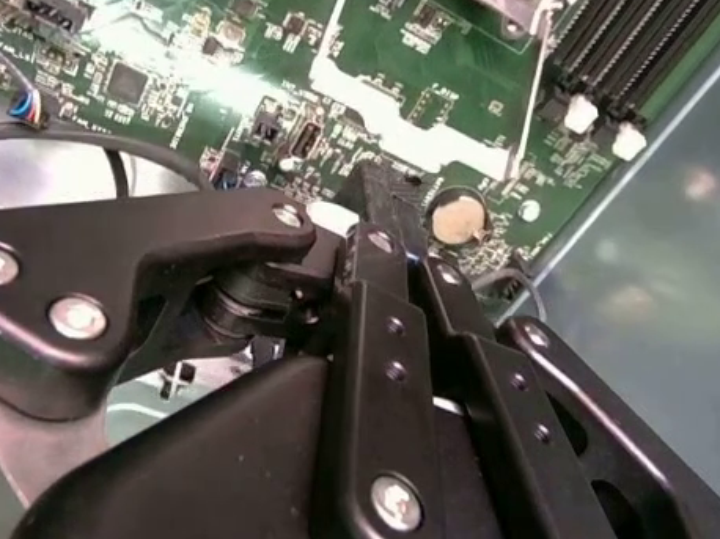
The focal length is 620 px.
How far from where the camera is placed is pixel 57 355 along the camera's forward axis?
0.064 meters

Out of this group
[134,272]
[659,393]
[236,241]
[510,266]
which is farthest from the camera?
[510,266]

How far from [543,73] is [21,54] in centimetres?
16.7

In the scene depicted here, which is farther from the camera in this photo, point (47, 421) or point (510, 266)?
point (510, 266)

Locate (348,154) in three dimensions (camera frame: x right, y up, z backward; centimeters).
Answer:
(-0.4, 4.0, -21.5)

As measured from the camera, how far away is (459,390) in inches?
3.99

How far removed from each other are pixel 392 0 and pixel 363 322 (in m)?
0.130

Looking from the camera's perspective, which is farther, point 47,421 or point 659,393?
point 659,393

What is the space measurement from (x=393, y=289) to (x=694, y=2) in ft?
0.502

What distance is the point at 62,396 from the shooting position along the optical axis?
66mm

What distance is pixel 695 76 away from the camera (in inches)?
8.12

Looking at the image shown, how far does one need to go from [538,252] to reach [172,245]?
183mm

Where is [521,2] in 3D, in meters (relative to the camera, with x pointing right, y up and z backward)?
(0.047, 0.079, -0.181)

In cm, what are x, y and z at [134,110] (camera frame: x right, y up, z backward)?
(-7.5, 5.2, -19.9)

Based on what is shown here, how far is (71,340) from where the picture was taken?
6.6 centimetres

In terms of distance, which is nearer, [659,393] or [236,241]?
[236,241]

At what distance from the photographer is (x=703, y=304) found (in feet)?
0.576

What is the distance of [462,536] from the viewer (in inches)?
2.93

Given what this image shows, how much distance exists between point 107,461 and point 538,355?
81 mm

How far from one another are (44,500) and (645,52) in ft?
0.678

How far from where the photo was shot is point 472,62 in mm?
199

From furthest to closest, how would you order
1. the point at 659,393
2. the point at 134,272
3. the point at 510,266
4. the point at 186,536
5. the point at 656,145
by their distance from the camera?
the point at 510,266
the point at 656,145
the point at 659,393
the point at 134,272
the point at 186,536

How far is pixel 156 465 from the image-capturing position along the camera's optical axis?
0.203 ft
